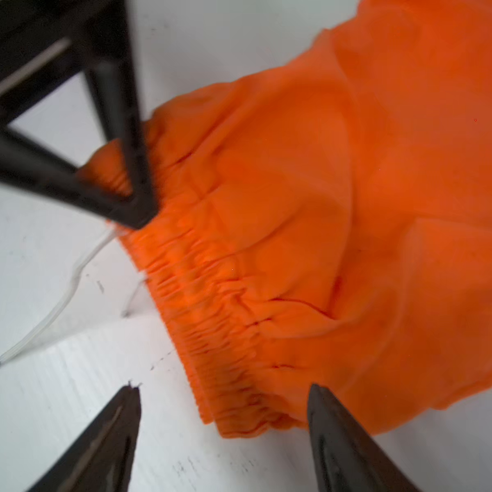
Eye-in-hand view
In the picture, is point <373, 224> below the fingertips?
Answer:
no
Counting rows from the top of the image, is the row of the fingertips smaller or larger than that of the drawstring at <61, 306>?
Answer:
larger
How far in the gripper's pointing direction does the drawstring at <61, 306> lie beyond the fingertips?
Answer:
0.096m
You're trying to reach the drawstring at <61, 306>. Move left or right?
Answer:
left
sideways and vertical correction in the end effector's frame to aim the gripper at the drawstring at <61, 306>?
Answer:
left: 0.114m; down: 0.038m
